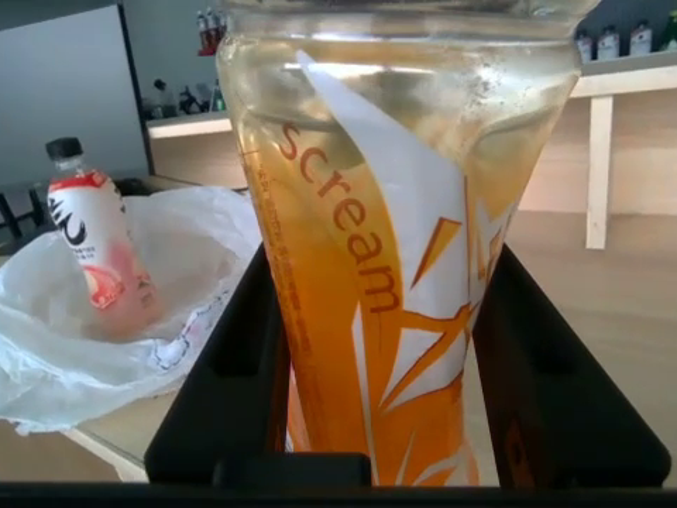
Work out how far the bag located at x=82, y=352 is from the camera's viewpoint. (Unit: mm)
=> approximately 422 mm
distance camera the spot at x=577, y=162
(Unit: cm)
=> approximately 55.4 cm
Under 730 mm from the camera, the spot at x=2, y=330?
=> yes
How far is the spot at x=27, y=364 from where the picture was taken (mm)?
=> approximately 414 mm
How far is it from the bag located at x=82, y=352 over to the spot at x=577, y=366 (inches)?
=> approximately 17.5 in
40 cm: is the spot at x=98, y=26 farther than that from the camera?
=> yes
